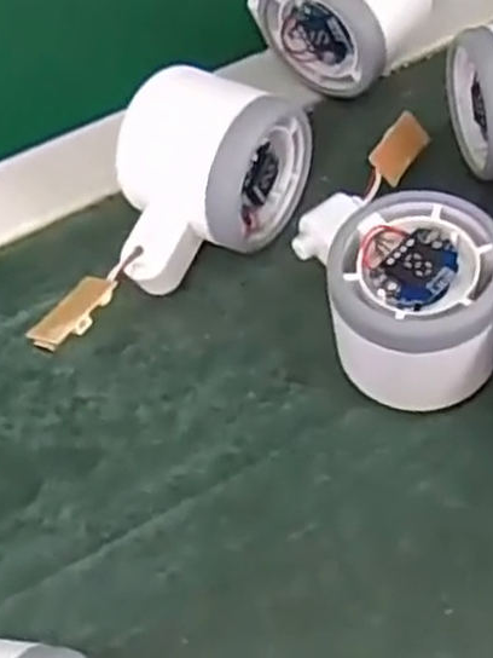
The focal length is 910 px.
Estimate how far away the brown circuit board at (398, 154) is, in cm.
36.1
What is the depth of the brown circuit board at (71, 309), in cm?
30.0
